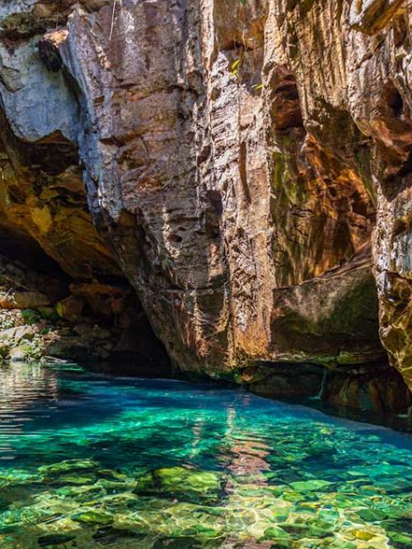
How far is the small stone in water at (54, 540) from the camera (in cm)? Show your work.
Endpoints: (37, 542), (76, 536)
Physical size: about 28.1 cm
Size in the image = sqrt((76 - 37)^2 + (542 - 536)^2) = 39 px
Focal length: about 550 px
Depth = focal length * physical size / size in the image = 550 * 28.1 / 39 = 396.3 cm
